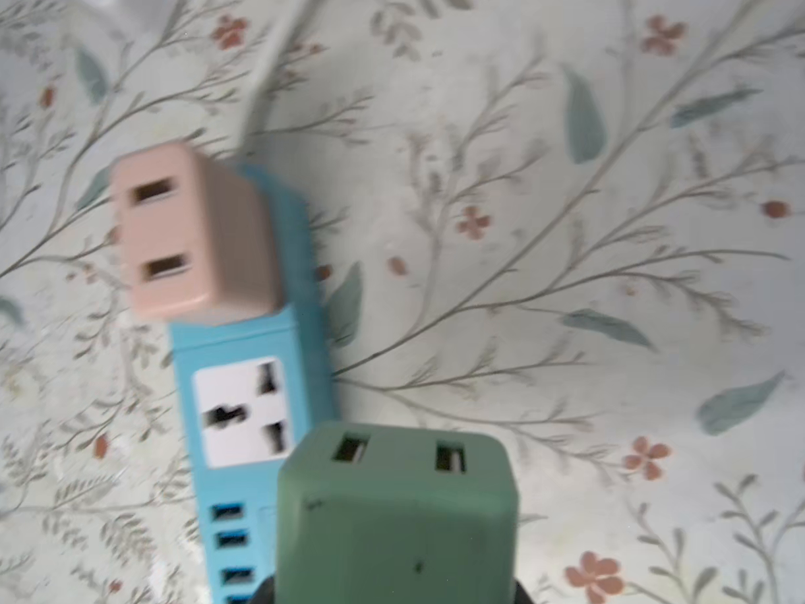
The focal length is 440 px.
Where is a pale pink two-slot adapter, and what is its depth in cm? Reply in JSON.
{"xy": [194, 231], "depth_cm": 11.0}
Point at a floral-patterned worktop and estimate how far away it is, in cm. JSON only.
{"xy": [740, 307], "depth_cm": 15.4}
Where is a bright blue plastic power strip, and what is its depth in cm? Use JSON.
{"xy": [254, 388], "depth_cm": 15.7}
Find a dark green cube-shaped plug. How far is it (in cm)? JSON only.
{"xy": [392, 545], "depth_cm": 6.8}
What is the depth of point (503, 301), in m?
0.17
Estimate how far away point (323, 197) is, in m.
0.18
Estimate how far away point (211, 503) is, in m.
0.16
